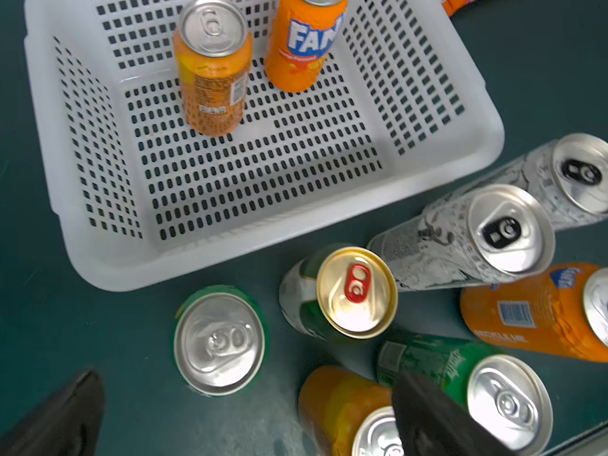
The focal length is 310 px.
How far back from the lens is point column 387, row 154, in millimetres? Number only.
368
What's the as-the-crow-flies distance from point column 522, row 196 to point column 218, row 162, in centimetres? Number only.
25.3
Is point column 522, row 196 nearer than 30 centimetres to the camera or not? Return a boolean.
true
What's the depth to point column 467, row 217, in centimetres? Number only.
20.9
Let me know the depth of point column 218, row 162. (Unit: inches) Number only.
12.7
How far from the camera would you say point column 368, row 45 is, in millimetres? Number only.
354
